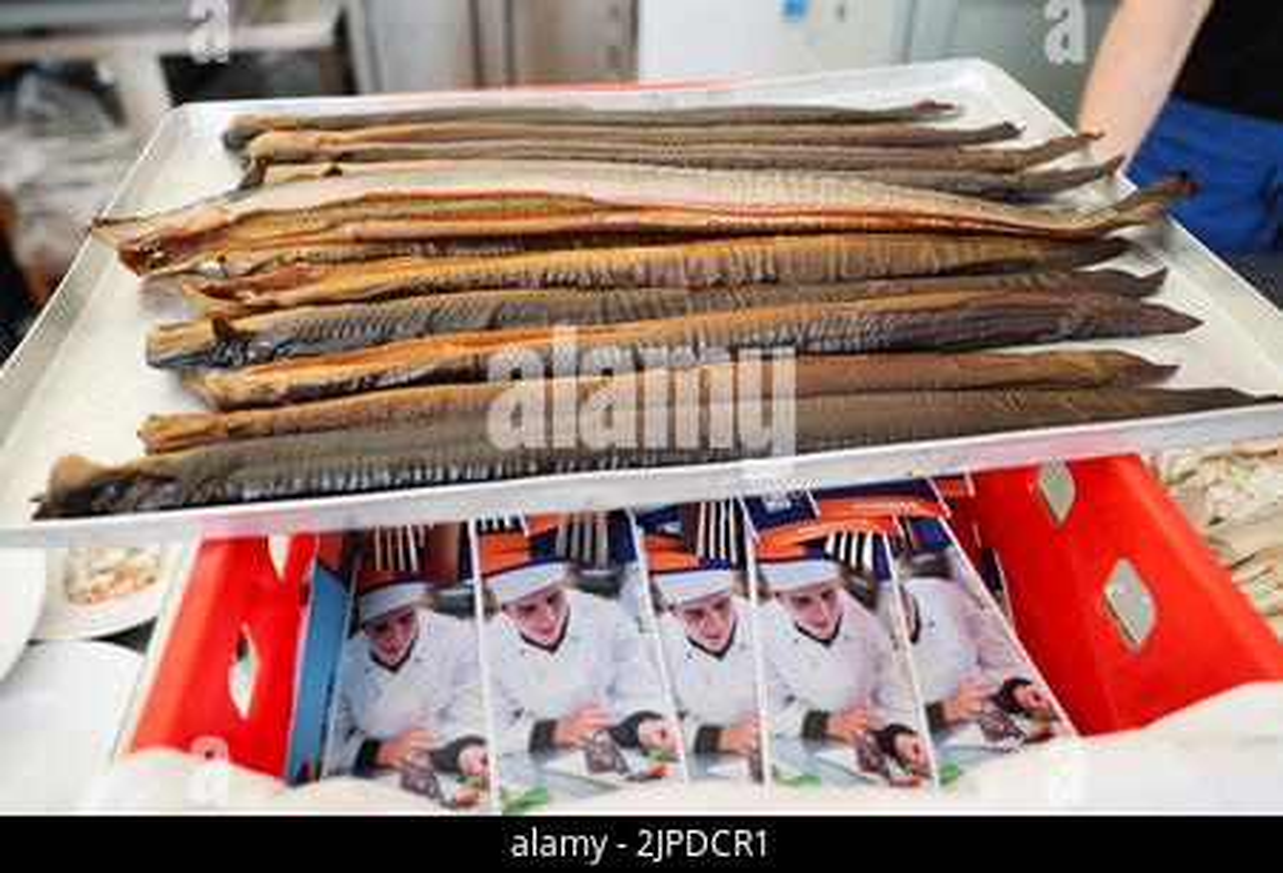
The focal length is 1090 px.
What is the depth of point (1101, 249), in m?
0.665
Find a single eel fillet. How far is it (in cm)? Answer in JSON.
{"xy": [543, 457], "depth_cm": 51.6}
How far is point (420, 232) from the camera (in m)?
0.635
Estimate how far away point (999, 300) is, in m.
0.603
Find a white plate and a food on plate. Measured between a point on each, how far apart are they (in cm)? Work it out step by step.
White plate: at (104, 611), depth ~ 64.4 cm
Food on plate: at (106, 572), depth ~ 66.5 cm
Offset across the image ~ 2.3 cm
Depth offset = 66.5 - 64.4 = 2.1 cm
Distance = sqrt(offset across the image**2 + depth offset**2) = sqrt(2.3**2 + 2.1**2) = 3.1 cm
